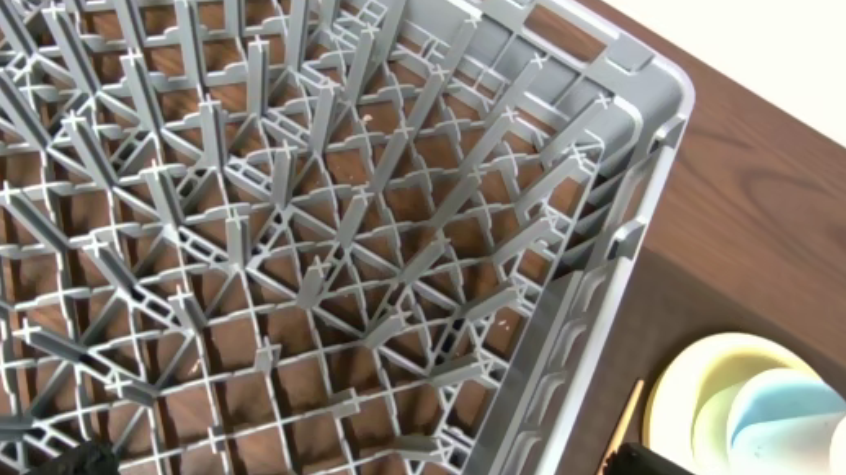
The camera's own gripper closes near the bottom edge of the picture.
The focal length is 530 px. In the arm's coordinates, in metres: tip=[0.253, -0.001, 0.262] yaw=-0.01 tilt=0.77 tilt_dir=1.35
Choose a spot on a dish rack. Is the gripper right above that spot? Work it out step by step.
Dish rack: at (239, 221)
Going straight down, the gripper lands at: (269, 453)
Error right in the picture ≈ -0.029 m
Error up in the picture ≈ 0.124 m
Picture right, in the arm's axes = (cos(yaw), sin(yaw)) = (cos(-0.01), sin(-0.01)) = (1.000, -0.010)
Picture up, in the arm's axes = (-sin(yaw), cos(yaw)) = (0.010, 1.000)
Move = error right × picture right + error up × picture up = -0.029 × (1.000, -0.010) + 0.124 × (0.010, 1.000) = (-0.028, 0.124) m
New position = tip + move = (0.253, -0.001) + (-0.028, 0.124) = (0.225, 0.123) m
Distance to move = √((-0.028)² + 0.124²) = 0.127 m
Lined up (within 0.02 m)? 0.127 ≥ 0.02, so no
